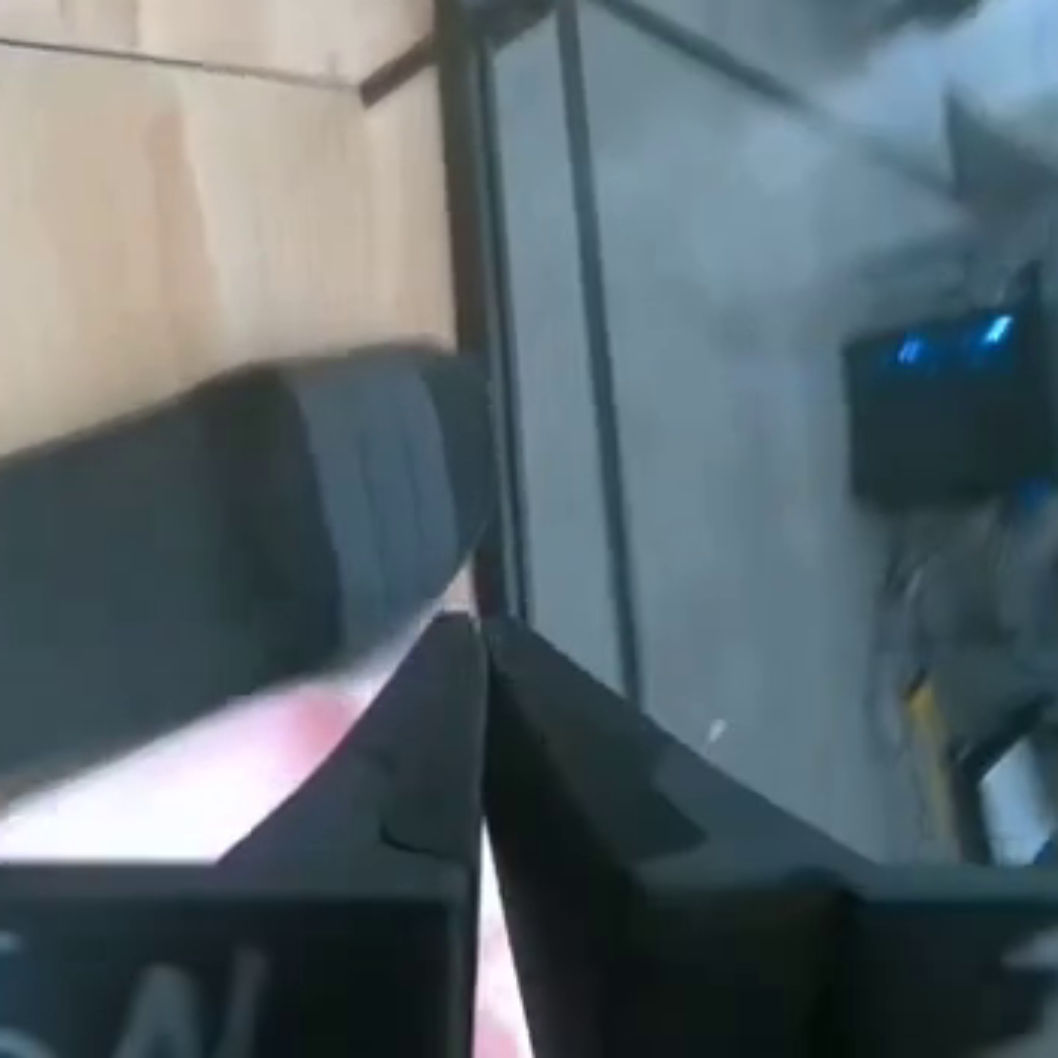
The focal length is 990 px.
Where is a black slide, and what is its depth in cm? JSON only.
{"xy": [110, 578], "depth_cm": 26.4}
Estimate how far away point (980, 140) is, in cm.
278.4
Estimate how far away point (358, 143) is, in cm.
37.4
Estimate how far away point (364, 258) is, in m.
0.374
